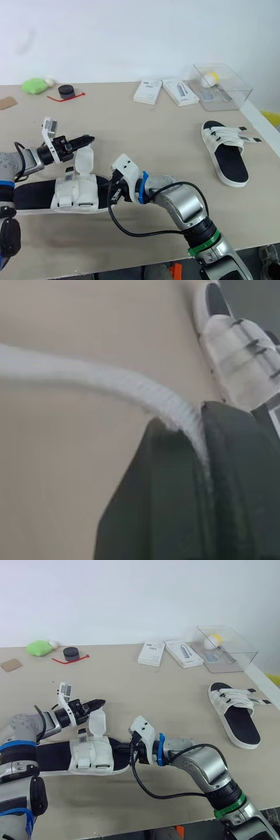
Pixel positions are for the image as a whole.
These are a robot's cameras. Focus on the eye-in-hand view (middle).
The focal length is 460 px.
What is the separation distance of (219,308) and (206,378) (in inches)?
4.16

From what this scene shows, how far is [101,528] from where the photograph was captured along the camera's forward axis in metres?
0.065

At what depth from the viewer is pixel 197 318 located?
49.0 centimetres

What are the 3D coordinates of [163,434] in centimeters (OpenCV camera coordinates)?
(0.4, 0.2, 7.6)

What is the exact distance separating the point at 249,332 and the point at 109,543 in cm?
44.7

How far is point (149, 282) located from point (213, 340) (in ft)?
0.345

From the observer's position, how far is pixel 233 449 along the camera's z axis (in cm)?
7.0

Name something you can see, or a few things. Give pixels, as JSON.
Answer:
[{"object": "white woven strap", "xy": [17, 361]}]

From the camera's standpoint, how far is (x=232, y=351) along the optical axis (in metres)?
0.473

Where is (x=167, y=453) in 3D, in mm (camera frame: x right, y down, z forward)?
(4, 5, 72)

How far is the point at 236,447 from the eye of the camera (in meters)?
0.070

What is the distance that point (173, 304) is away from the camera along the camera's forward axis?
454 mm

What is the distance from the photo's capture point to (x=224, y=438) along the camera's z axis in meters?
0.072

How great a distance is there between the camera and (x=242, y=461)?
6.8 cm
